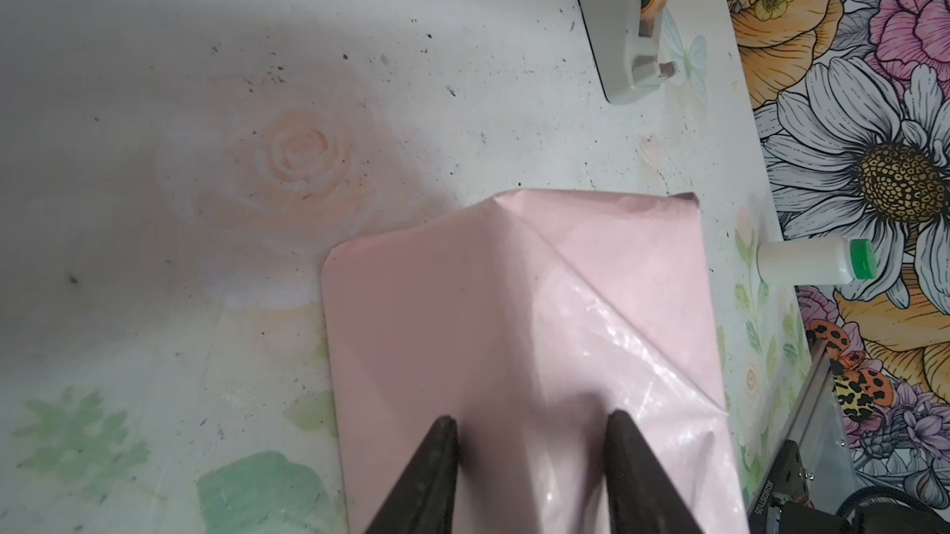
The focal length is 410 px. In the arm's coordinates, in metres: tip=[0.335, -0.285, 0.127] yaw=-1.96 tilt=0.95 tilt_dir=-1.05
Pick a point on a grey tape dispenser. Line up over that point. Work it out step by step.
Grey tape dispenser: pixel (621, 14)
Going straight down, the gripper lands at: (529, 442)
Gap right in the picture ≈ 0.163 m
Gap up in the picture ≈ 0.231 m
Picture right, in the arm's axes = (cos(yaw), sin(yaw)) = (cos(-1.96), sin(-1.96)) = (-0.379, -0.925)
Picture up, in the arm's axes = (-sin(yaw), cos(yaw)) = (0.925, -0.379)
Move = gap right × picture right + gap up × picture up = 0.163 × (-0.379, -0.925) + 0.231 × (0.925, -0.379) = (0.152, -0.238) m
New position = tip + move = (0.335, -0.285) + (0.152, -0.238) = (0.487, -0.523) m
Length of the move = √(0.152² + (-0.238)²) = 0.282 m
Lined up before the move (within 0.02 m)? 0.282 ≥ 0.02, so no
